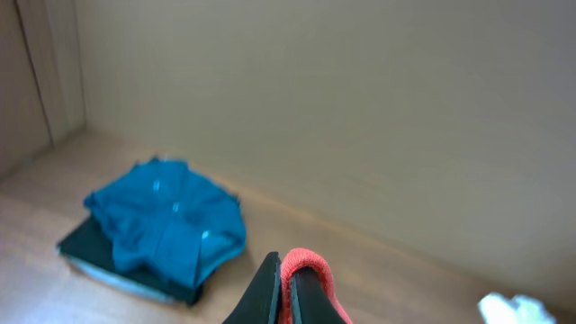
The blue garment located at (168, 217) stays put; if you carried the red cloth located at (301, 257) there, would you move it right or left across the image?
left
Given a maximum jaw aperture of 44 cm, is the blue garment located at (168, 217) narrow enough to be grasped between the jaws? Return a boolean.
true
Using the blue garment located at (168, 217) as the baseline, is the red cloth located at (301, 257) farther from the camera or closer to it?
closer
